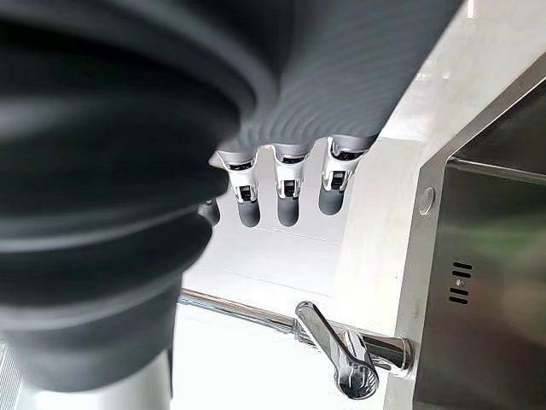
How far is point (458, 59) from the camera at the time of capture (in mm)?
454

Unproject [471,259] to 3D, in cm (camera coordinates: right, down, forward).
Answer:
(22.9, 4.4, 29.1)

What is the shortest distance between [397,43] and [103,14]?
6.1cm

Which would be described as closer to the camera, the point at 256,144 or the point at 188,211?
the point at 188,211

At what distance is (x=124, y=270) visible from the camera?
0.054 meters

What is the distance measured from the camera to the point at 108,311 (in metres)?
0.054

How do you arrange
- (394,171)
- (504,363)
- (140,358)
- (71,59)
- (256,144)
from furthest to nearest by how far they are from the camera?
(394,171) > (504,363) > (256,144) > (140,358) > (71,59)

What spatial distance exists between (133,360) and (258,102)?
0.230 feet

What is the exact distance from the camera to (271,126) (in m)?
0.084

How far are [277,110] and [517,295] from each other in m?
0.349

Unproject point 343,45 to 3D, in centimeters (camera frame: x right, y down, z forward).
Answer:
(1.9, -4.0, 6.2)

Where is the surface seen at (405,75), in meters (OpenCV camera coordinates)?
(0.039, -0.038, 0.072)

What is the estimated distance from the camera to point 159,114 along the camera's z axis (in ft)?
0.171

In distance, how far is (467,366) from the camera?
0.924 feet

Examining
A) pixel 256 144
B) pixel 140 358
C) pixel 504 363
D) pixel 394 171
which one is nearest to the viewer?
pixel 140 358

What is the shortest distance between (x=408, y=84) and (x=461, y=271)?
0.292 meters

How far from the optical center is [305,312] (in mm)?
256

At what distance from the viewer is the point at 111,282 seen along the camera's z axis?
5.2 cm

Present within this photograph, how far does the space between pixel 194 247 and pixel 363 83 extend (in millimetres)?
62

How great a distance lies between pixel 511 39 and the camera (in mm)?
321

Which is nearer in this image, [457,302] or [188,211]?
[188,211]

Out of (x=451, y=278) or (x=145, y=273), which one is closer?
(x=145, y=273)

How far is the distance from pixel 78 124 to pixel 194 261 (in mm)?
39
